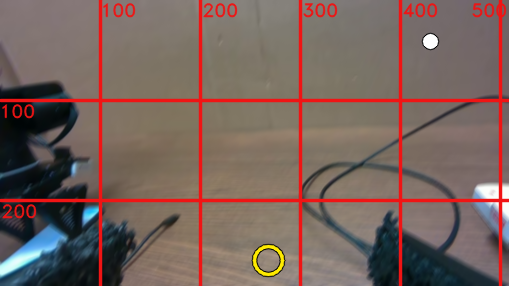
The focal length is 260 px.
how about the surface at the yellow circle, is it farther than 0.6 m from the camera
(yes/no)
No
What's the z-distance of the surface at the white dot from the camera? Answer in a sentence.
I'd estimate 0.49 m.
